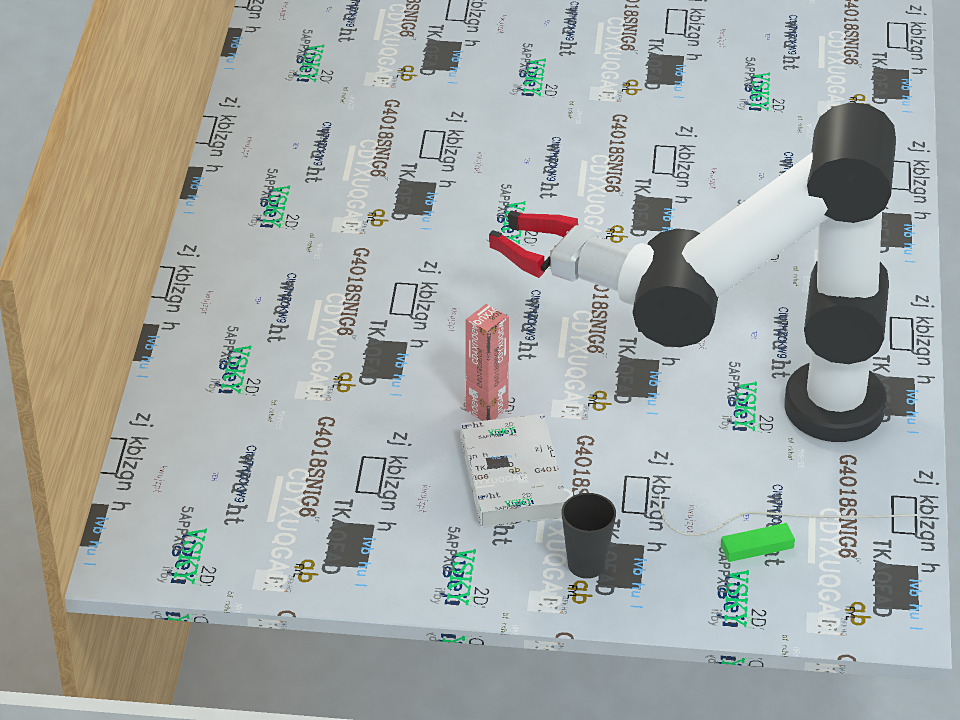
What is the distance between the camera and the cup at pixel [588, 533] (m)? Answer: 3.59 m
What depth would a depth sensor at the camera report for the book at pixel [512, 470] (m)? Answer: 3.77 m
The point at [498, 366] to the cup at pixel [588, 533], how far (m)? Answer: 0.34 m
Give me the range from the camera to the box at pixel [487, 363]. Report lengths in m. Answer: 3.80 m
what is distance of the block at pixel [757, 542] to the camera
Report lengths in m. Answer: 3.69 m
